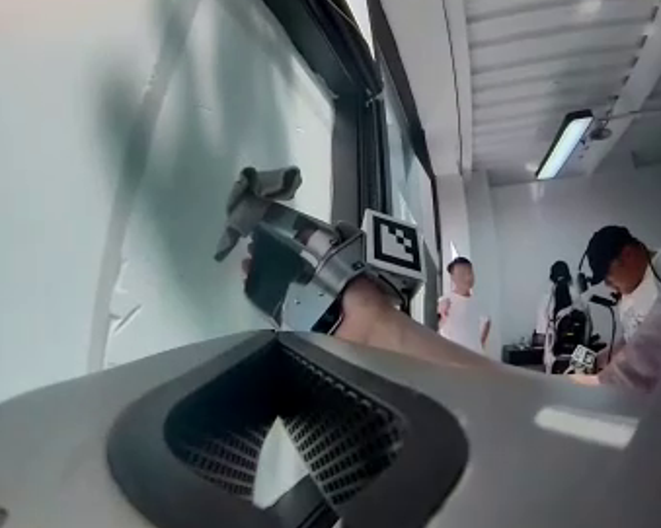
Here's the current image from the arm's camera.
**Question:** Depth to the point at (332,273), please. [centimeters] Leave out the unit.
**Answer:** 25.9

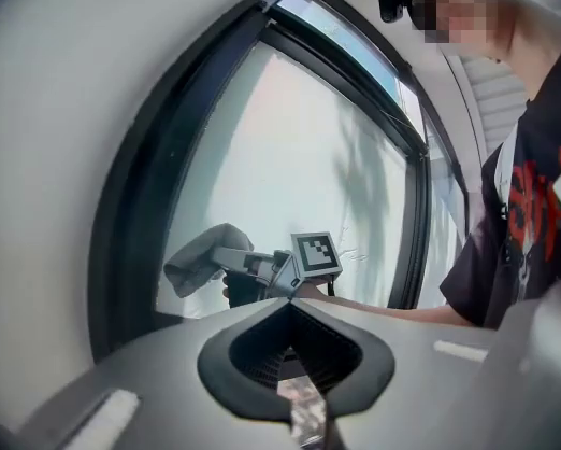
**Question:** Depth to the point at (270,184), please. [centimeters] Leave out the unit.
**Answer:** 35.3

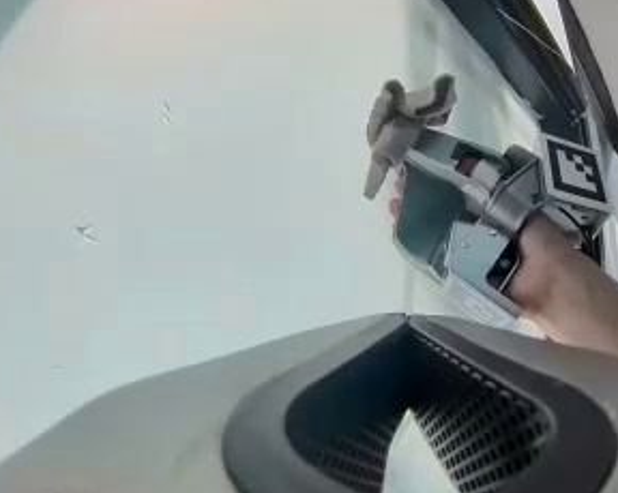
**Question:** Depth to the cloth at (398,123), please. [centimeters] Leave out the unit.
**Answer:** 22.4

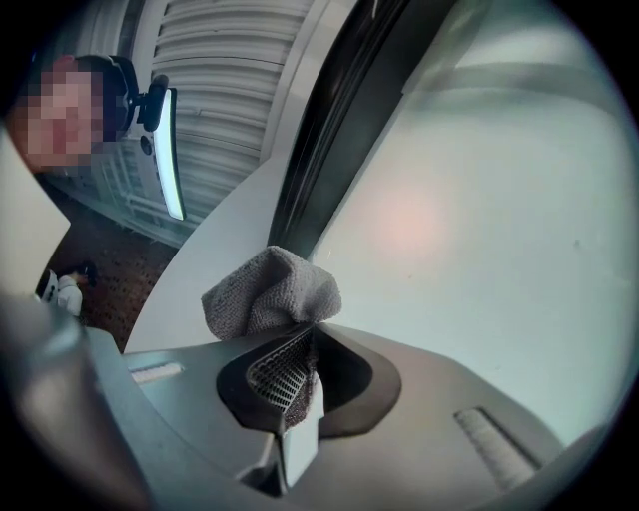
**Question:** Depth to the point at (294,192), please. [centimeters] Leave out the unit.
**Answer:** 26.9

